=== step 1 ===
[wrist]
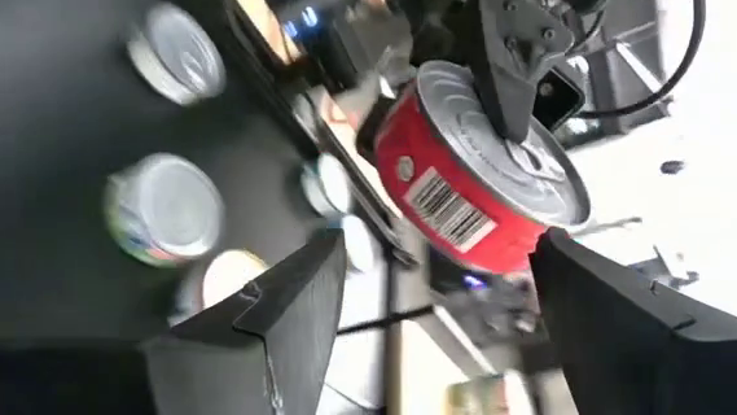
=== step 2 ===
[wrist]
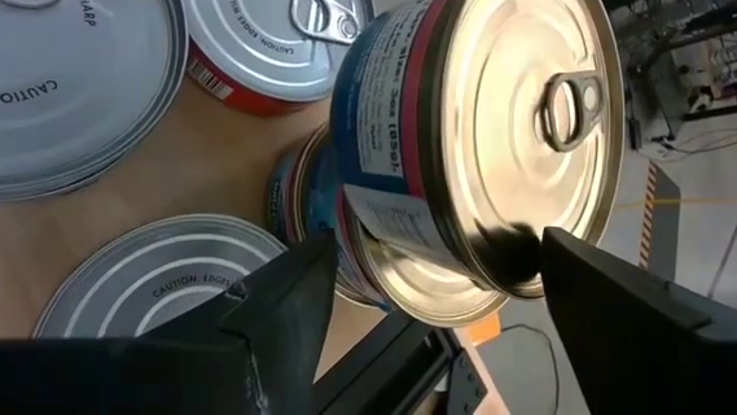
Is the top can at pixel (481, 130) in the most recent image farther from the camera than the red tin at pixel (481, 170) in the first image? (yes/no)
No
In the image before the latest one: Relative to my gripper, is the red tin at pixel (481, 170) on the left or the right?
Right
